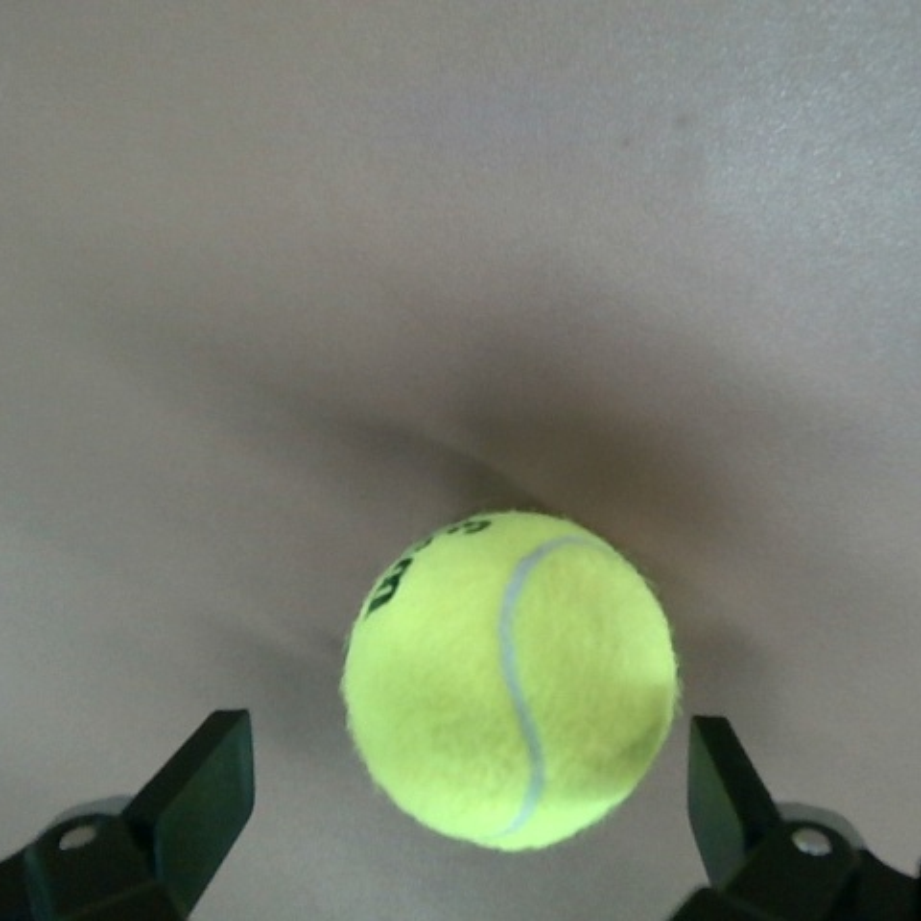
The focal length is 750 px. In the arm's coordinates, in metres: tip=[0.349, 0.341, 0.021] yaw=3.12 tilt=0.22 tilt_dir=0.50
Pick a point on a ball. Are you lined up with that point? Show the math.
Ball: at (513, 676)
Where the gripper would land: (477, 733)
Gap right in the image ≈ 0.013 m
Gap up in the image ≈ 0.030 m
Image right, in the arm's axes = (cos(yaw), sin(yaw)) = (cos(3.12), sin(3.12)) = (-1.000, 0.022)
Image up, in the arm's axes = (-sin(yaw), cos(yaw)) = (-0.022, -1.000)
Move = gap right × image right + gap up × image up = 0.013 × (-1.000, 0.022) + 0.030 × (-0.022, -1.000) = (-0.014, -0.030) m
Target = tip + move = (0.349, 0.341) + (-0.014, -0.030) = (0.335, 0.311) m
Distance to move = √((-0.014)² + (-0.030)²) = 0.033 m
Lined up (within 0.02 m)? 0.033 ≥ 0.02, so no
